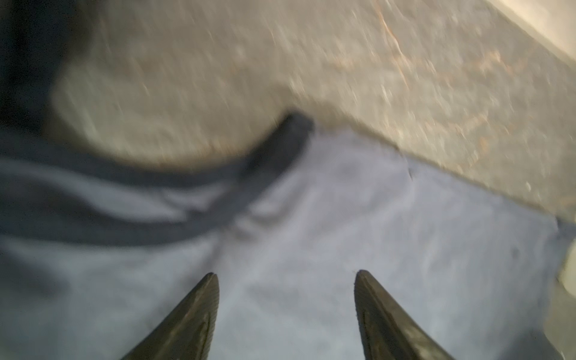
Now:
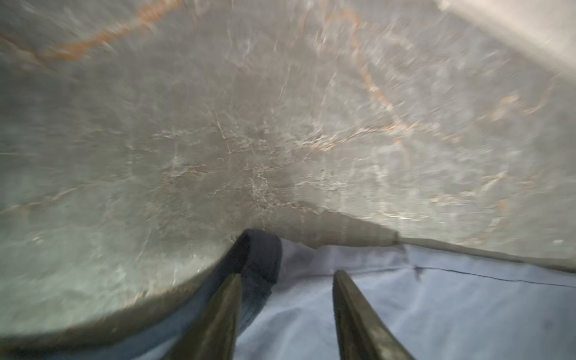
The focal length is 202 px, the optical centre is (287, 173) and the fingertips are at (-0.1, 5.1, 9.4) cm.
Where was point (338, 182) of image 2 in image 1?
[354, 93]
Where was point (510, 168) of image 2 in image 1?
[490, 113]
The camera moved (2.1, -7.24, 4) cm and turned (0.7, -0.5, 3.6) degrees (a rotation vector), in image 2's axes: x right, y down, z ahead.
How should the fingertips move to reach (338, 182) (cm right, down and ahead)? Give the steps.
Same point in image 1: (354, 93)
Lens distortion: small
Without the rotation = (354, 93) rotated by (-0.7, 0.5, -3.6) degrees = (351, 92)
Shift in y = 92 − 182 = -90 px
Pixels from centre = 92 − 173 = -81 px
Depth = (focal length × move down − pixels from centre × move ahead) / shift = (202 × (-7.24) − (-81) × 4) / (-90) = (-1462.48 − (-324)) / (-90) = -1138.48 / (-90) = 12.6 cm
Right of the camera = (x − centre x) × depth / focal length = (338 − 287) × 12.6 / 202 = 3.2 cm
Down from the camera = (y − centre y) × depth / focal length = (182 − 173) × 12.6 / 202 = 0.6 cm
Offset = (right, down, depth) − fingertips = (3.2, 0.6, 12.6) − (-0.1, 5.1, 9.4) = (3.3, -4.5, 3.2) cm
Between the fingers? no
